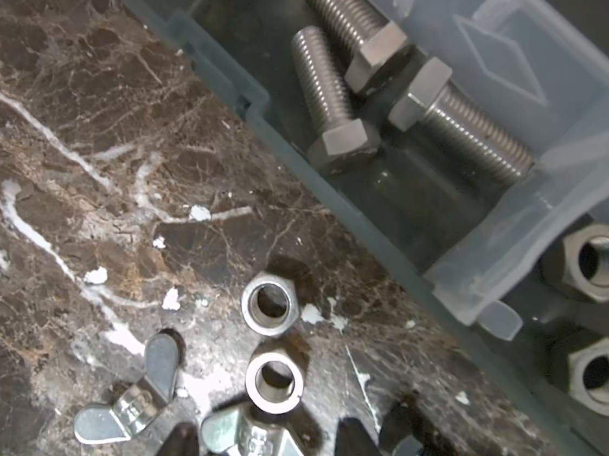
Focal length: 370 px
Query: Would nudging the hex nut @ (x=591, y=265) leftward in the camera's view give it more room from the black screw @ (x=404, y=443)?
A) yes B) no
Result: B) no
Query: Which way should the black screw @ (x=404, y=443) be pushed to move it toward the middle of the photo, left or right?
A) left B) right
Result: A) left
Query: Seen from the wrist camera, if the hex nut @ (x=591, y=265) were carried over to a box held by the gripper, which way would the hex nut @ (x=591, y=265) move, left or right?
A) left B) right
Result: A) left
